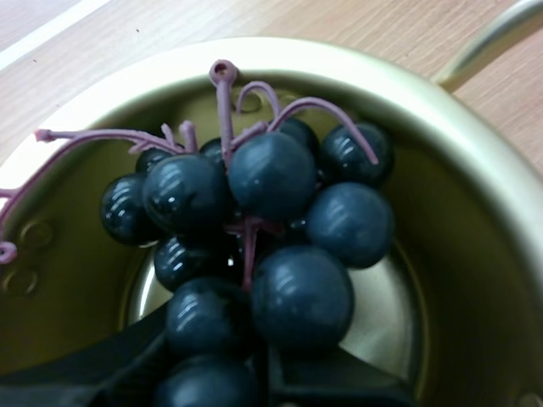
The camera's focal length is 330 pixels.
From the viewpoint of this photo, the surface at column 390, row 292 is 12.9 centimeters away.
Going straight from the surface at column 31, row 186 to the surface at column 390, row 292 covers 13.4 centimeters.
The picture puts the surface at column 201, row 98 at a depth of 10.9 centimeters.
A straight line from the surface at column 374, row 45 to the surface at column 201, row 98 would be 9.6 centimeters long.
